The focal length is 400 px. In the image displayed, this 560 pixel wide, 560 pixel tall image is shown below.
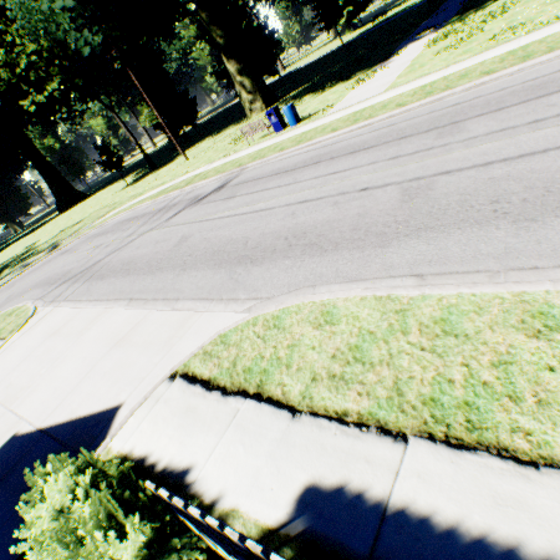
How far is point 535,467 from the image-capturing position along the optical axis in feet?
10.2

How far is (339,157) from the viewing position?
12.0 metres

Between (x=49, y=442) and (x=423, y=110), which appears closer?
(x=49, y=442)

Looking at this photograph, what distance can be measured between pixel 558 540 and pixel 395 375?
6.19 feet

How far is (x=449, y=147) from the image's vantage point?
860 cm

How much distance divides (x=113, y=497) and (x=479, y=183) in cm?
705

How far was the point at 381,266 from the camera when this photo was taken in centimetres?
636

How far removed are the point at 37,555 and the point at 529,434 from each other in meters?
5.15

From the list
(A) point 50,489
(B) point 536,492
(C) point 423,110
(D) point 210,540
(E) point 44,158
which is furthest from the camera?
(E) point 44,158

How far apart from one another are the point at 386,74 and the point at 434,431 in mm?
19642

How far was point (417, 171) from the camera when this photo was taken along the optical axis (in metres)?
8.46

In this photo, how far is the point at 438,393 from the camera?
13.1 ft

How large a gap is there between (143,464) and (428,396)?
3678 mm

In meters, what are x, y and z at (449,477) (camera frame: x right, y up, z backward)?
(1.37, -1.58, -3.36)

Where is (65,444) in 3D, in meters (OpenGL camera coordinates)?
(-3.57, -2.71, -6.77)

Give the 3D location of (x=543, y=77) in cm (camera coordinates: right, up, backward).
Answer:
(618, 478, -915)

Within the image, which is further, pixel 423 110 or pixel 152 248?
pixel 152 248

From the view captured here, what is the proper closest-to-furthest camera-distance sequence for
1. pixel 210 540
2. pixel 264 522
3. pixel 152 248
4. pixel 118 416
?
pixel 210 540
pixel 264 522
pixel 118 416
pixel 152 248

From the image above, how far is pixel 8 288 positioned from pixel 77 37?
58.0 feet

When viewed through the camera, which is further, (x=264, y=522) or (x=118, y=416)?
(x=118, y=416)

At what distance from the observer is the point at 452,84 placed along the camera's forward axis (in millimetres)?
11941

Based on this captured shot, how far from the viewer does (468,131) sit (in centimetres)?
880

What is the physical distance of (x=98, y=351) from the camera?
903 centimetres
